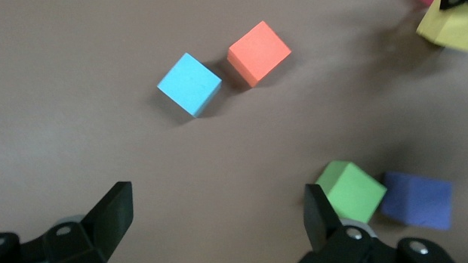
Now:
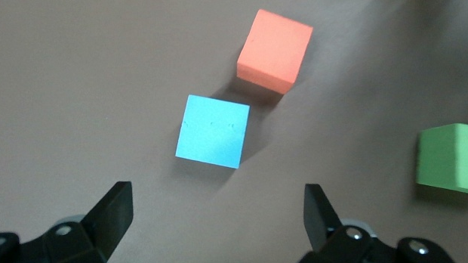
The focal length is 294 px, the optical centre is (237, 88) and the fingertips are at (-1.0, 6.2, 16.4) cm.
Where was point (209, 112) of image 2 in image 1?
[193, 70]
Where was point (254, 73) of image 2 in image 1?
[237, 61]
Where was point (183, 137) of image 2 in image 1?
[168, 78]
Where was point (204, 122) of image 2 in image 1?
[186, 75]
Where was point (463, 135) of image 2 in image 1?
[347, 171]
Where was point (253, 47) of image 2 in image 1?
[244, 43]
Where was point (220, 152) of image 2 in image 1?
[187, 99]
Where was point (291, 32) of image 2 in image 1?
[275, 47]
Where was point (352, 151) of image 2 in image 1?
[278, 149]
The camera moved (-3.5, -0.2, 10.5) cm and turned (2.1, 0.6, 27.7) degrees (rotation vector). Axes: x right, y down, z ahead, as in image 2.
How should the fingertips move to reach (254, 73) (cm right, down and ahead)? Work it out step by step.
Match in image 1: (237, 61)
Lens distortion: small
With the camera's turn undone = (237, 61) rotated by (-2.1, -0.6, -27.7) degrees = (224, 75)
Shift in x = 224 - 254 = -30 px
Pixels from centre = 224 - 237 = -13 px
Depth = (focal length * move right - pixels from centre * move ahead) / shift = (294 * (-3.5) - (-13) * 10.5) / (-30) = (-1029 - (-136.5)) / (-30) = -892.5 / (-30) = 29.8 cm
Right of the camera = (x - centre x) * depth / focal length = (254 - 237) * 29.8 / 294 = 1.7 cm
Down from the camera = (y - centre y) * depth / focal length = (73 - 88) * 29.8 / 294 = -1.5 cm
Offset = (right, down, depth) - fingertips = (1.7, -1.5, 29.8) - (-1.0, 6.2, 16.4) = (2.7, -7.7, 13.4) cm
Between the fingers? no
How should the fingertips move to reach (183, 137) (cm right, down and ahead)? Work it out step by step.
Match in image 1: (168, 78)
Lens distortion: small
With the camera's turn undone = (168, 78) rotated by (-2.1, -0.6, -27.7) degrees = (171, 122)
Shift in y = 122 - 137 = -15 px
Pixels from centre = 122 - 88 = 34 px
Depth = (focal length * move down - pixels from centre * move ahead) / shift = (294 * (-0.2) - 34 * 10.5) / (-15) = (-58.8 - 357) / (-15) = -415.8 / (-15) = 27.7 cm
Right of the camera = (x - centre x) * depth / focal length = (183 - 237) * 27.7 / 294 = -5.1 cm
Down from the camera = (y - centre y) * depth / focal length = (137 - 88) * 27.7 / 294 = 4.6 cm
Offset = (right, down, depth) - fingertips = (-5.1, 4.6, 27.7) - (-1.0, 6.2, 16.4) = (-4.1, -1.6, 11.3) cm
Between the fingers? no
